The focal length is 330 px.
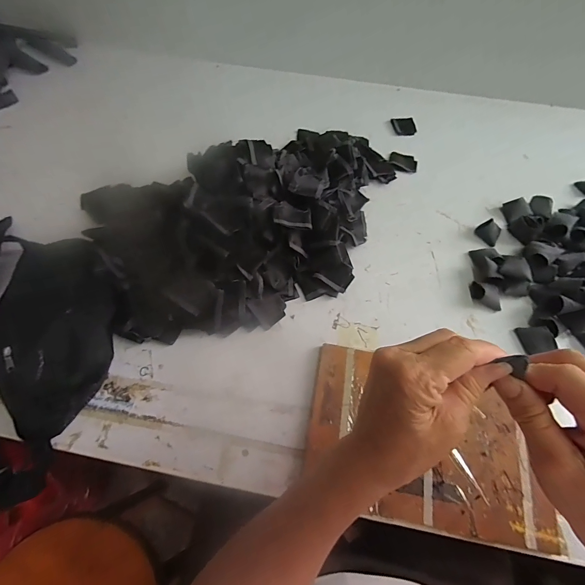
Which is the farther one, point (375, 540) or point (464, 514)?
point (375, 540)

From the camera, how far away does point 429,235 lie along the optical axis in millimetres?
565

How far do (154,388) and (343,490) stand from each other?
11.83 inches

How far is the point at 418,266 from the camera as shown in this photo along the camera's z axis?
0.532 m

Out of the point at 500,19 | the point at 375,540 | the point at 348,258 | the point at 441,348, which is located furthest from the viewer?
the point at 500,19

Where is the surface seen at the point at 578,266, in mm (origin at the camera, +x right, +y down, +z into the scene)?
(448, -41, 519)

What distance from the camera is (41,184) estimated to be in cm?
58.5

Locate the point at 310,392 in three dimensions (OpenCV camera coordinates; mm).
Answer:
(23, 126, 419)

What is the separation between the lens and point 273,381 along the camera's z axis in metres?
0.433

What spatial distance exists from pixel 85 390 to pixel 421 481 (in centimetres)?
40.1

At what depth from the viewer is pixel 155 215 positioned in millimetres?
435

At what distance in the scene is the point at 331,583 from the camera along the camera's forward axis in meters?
0.310

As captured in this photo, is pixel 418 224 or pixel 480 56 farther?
pixel 480 56

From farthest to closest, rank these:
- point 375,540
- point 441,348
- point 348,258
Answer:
point 348,258 > point 375,540 > point 441,348

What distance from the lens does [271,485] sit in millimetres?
375

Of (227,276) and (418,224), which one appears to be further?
(418,224)

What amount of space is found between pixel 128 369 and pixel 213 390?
11.5 centimetres

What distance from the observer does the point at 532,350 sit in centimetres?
44.9

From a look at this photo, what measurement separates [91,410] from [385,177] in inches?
23.26

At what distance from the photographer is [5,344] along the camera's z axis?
356 millimetres

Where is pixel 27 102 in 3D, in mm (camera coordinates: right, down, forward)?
(-581, -416, 725)

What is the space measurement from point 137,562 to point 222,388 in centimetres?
32.4

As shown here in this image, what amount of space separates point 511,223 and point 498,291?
15.4 centimetres
